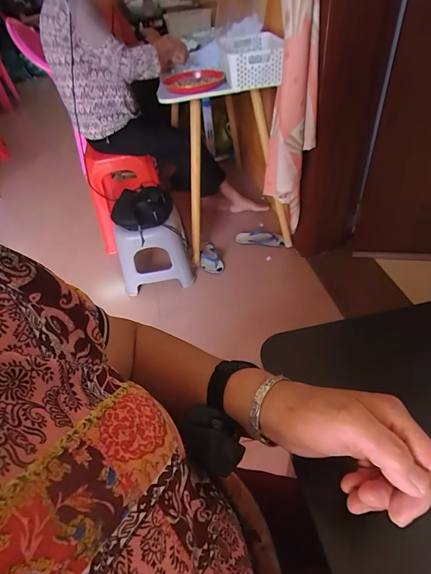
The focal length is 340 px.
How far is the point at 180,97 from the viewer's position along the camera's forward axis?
1141 millimetres

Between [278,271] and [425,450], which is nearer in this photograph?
[425,450]

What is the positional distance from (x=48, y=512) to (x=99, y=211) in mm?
1605

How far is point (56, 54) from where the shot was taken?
120.6 cm

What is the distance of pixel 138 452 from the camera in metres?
0.217

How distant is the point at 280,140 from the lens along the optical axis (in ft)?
3.847

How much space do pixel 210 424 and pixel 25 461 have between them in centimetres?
13.9

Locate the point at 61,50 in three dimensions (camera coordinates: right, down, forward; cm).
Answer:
(-53.2, -81.8, 119.1)

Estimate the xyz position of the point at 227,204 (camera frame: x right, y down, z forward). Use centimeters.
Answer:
(6.4, -45.4, 190.3)

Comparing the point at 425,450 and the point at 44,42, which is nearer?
the point at 425,450

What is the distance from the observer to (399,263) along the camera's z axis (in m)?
1.569

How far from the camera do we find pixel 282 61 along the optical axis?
104.2 cm

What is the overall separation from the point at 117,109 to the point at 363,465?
1462mm

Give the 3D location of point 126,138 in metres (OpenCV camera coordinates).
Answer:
(-0.357, -0.599, 1.385)

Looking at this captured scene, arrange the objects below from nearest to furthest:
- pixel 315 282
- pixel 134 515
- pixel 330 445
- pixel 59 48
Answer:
pixel 134 515, pixel 330 445, pixel 59 48, pixel 315 282

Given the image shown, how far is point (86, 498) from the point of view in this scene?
7.12 inches

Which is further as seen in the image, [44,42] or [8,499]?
[44,42]

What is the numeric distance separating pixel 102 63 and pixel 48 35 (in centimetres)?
20.4

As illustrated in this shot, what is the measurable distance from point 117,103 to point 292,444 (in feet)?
4.716

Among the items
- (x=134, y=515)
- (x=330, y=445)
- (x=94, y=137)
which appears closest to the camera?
(x=134, y=515)

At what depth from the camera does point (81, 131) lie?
136.3cm

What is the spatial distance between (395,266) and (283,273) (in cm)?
52.0

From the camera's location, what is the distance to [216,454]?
0.860 ft
